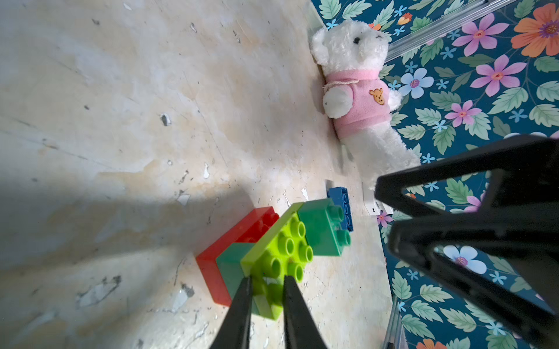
Operator: Assuming they are the same real size, which would fill more of this camera's frame, the lime-green brick located at (280, 255) or the blue brick located at (336, 193)?
Robot: the lime-green brick
Operator: A rope from the camera is just long enough to reach the lime-green brick located at (280, 255). Would it reach the blue brick located at (336, 193) too?
Robot: no
